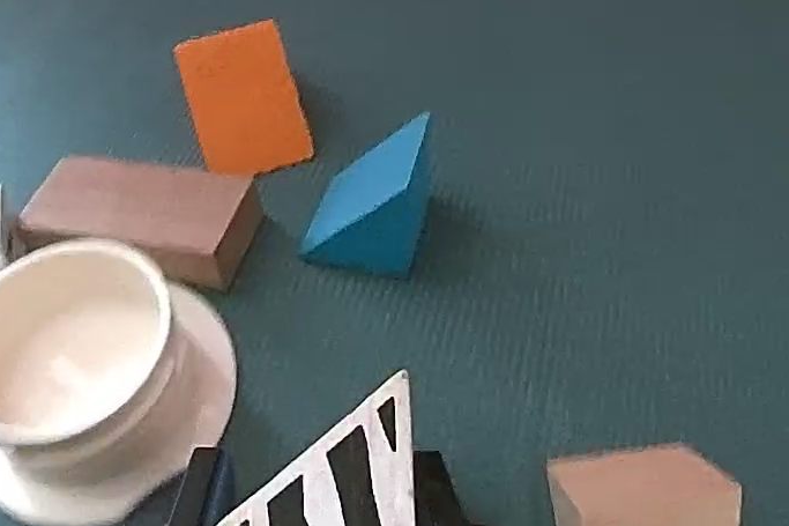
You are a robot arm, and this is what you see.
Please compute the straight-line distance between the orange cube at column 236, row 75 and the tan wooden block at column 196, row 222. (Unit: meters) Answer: 0.052 m or so.
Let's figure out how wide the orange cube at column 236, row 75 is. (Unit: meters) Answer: Something like 0.030 m.
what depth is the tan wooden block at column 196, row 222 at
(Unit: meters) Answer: 0.165 m from the camera.
